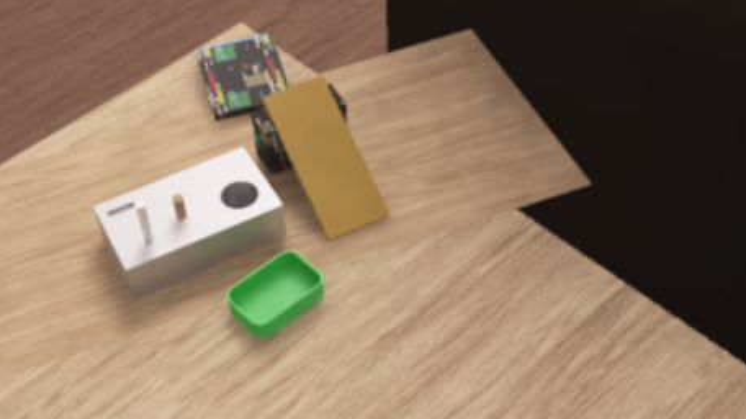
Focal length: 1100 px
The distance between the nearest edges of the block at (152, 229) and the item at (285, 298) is 35 mm.
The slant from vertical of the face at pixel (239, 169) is 90 degrees.
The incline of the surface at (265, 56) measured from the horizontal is 11 degrees.
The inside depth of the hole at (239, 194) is 29 mm.
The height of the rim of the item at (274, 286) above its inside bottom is 19 mm.
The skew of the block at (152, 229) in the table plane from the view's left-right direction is 29 degrees.
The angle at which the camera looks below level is 48 degrees.
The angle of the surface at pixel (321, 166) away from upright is 61 degrees.
